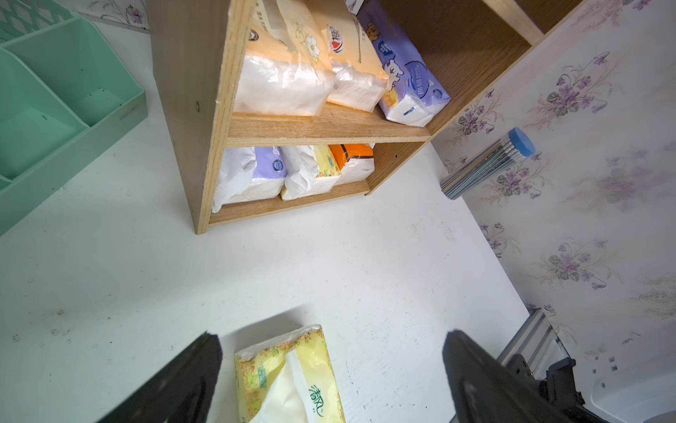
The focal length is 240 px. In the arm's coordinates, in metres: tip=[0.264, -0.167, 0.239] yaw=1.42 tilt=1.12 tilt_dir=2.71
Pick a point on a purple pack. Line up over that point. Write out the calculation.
Purple pack: at (416, 97)
Where the gripper would land: (238, 361)
Error right in the image: about 0.121 m
Error up in the image: about 0.254 m
Image right, in the arm's axes = (cos(yaw), sin(yaw)) = (cos(1.42), sin(1.42)) = (0.150, 0.989)
Image up, in the arm's axes = (-sin(yaw), cos(yaw)) = (-0.989, 0.150)
Move = error right * image right + error up * image up = 0.121 * (0.150, 0.989) + 0.254 * (-0.989, 0.150) = (-0.233, 0.158) m
New position = tip + move = (0.264, -0.167) + (-0.233, 0.158) = (0.031, -0.009) m
Length of the move = sqrt((-0.233)^2 + 0.158^2) = 0.282 m
Lined up before the move (within 0.02 m)? 0.282 >= 0.02, so no
